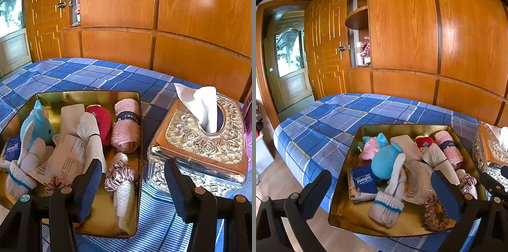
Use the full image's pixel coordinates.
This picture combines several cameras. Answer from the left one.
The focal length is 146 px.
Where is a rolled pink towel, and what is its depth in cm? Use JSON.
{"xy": [127, 124], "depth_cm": 25.6}
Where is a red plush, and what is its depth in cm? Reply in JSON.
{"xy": [101, 121], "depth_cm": 26.0}
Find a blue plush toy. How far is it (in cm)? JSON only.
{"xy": [37, 124], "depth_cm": 20.7}
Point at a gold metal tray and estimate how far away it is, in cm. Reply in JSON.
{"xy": [139, 123], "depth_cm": 27.1}
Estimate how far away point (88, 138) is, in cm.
22.0
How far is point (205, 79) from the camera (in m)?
0.477
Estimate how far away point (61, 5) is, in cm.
90.0
